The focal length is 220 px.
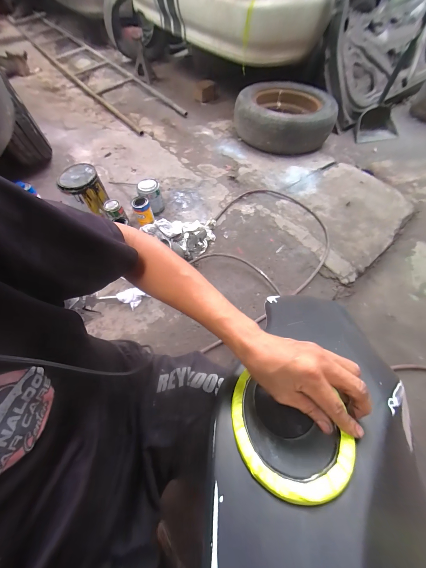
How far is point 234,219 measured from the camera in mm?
1022

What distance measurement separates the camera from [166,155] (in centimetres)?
129.8

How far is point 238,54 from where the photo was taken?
1.262 metres

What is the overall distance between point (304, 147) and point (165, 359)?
4.711 ft

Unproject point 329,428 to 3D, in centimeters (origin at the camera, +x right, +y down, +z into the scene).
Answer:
(13.0, 16.2, 24.6)

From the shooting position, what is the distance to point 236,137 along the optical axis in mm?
1408

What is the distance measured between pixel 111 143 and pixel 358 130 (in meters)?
1.562

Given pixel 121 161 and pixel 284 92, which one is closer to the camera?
pixel 121 161

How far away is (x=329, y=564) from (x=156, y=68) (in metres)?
2.637

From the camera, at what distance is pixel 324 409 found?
0.781 ft

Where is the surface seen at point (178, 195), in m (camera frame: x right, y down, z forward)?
(-0.173, -0.446, 1.118)

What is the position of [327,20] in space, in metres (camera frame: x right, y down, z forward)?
(0.634, -1.460, 1.222)

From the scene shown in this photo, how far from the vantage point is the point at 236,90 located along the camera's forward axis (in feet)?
5.222

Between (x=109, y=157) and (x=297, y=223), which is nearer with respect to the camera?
(x=297, y=223)

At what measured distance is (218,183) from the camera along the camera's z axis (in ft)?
3.772

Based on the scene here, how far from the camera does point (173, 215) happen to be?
1.052 meters

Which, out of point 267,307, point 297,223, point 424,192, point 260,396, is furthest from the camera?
point 424,192

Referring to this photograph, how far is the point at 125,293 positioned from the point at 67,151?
1.120m

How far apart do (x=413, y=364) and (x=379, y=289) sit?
286 millimetres

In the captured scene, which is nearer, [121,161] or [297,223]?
[297,223]

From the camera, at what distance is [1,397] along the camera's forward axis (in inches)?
6.49

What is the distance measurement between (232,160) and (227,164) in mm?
40

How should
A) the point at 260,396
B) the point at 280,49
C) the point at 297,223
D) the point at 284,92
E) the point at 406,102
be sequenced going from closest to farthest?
the point at 260,396
the point at 297,223
the point at 280,49
the point at 284,92
the point at 406,102
